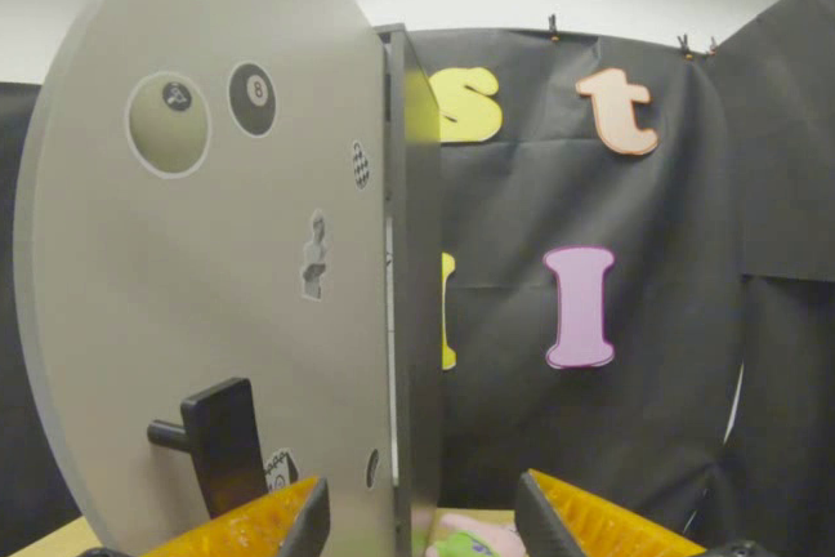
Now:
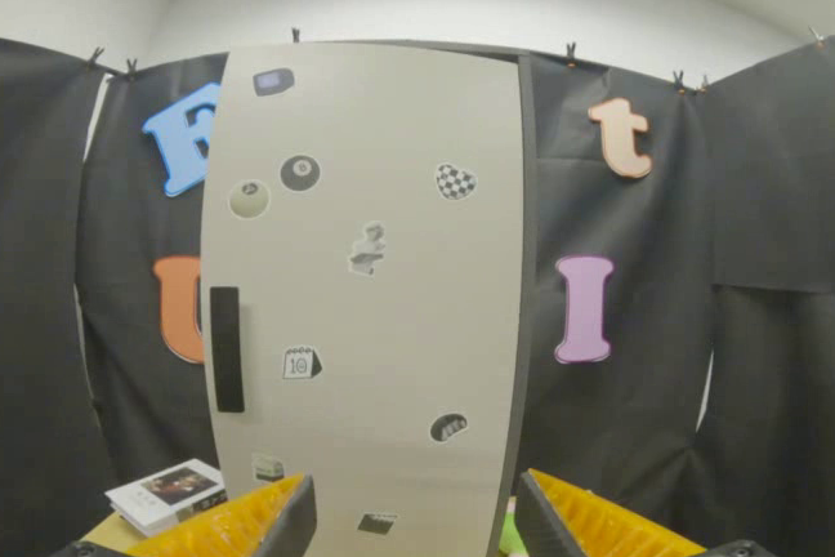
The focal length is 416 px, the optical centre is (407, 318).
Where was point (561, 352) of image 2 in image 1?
[553, 356]
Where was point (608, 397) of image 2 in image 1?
[621, 404]
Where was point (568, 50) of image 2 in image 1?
[550, 23]
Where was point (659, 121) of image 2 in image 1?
[663, 91]
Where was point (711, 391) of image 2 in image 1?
[741, 400]
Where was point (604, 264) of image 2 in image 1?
[603, 256]
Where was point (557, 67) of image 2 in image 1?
[539, 42]
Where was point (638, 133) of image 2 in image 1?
[638, 105]
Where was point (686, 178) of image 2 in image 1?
[702, 153]
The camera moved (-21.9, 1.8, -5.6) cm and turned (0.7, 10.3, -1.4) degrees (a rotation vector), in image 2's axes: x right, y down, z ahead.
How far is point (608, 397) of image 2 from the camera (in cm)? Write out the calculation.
In image 1: (621, 404)
Lens distortion: too large to triangulate
Depth ≈ 103.4 cm
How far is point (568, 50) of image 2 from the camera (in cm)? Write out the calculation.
In image 1: (550, 23)
Lens distortion: too large to triangulate
Depth ≈ 92.7 cm
